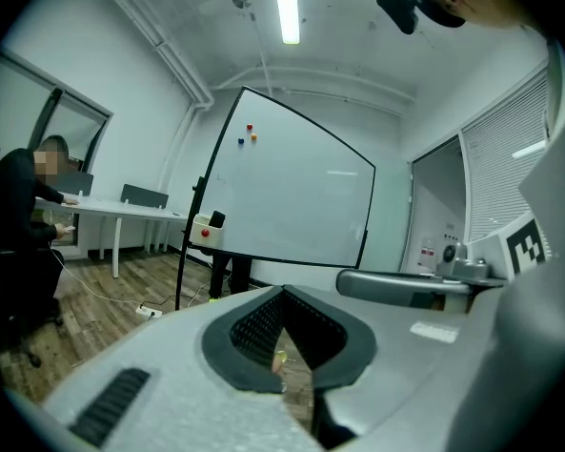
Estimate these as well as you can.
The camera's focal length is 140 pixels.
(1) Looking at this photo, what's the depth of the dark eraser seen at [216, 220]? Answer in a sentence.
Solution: The dark eraser seen at [216, 220] sits about 55.5 centimeters away.
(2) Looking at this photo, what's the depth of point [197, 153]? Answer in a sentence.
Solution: Point [197, 153] sits about 215.4 centimeters away.
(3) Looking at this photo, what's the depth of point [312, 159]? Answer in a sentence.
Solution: Point [312, 159] sits about 81.1 centimeters away.
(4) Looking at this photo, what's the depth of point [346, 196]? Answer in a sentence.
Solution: Point [346, 196] sits about 96.4 centimeters away.
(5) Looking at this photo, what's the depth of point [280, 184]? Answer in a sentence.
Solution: Point [280, 184] sits about 74.4 centimeters away.
